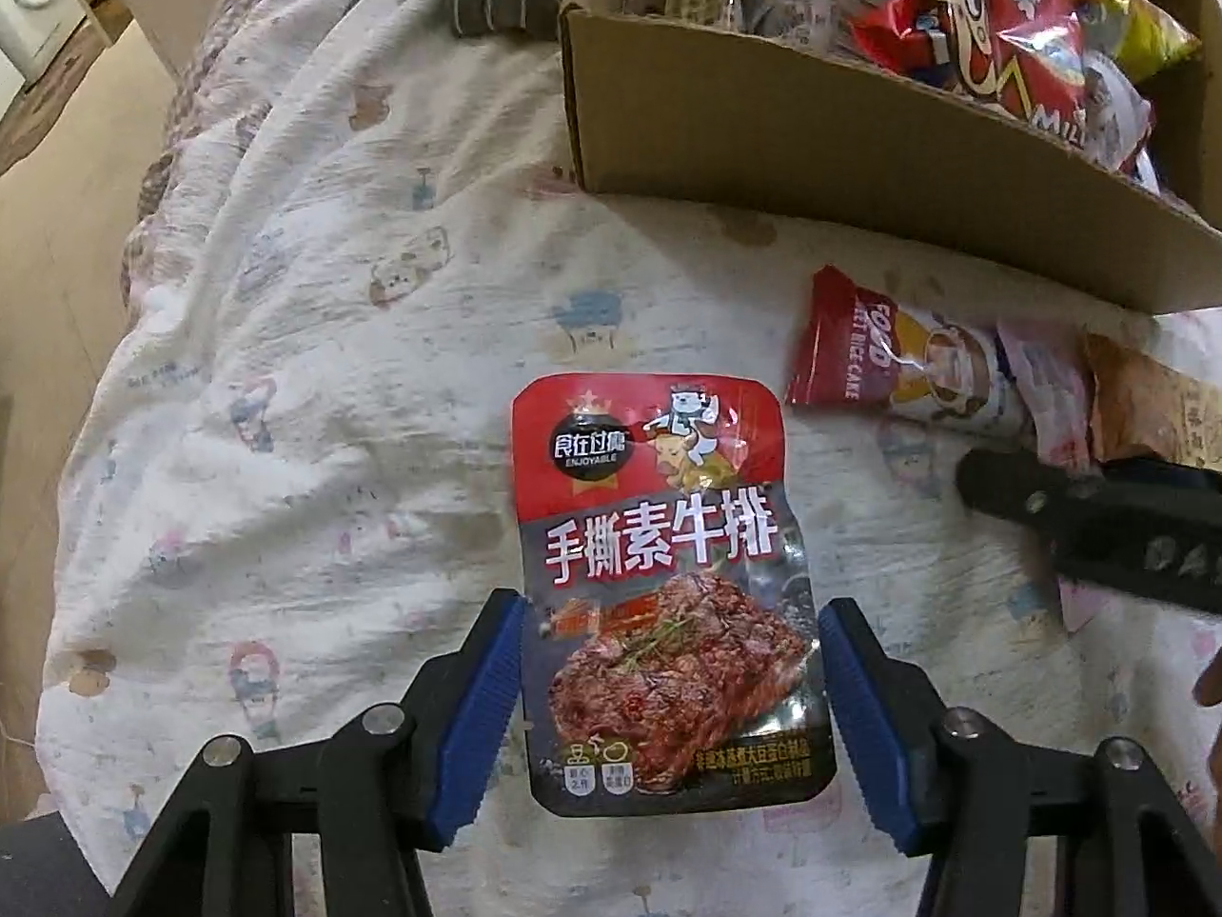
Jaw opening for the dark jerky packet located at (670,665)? 0.055 m
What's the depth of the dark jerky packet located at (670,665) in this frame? 0.104 m
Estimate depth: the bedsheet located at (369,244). 0.164 m
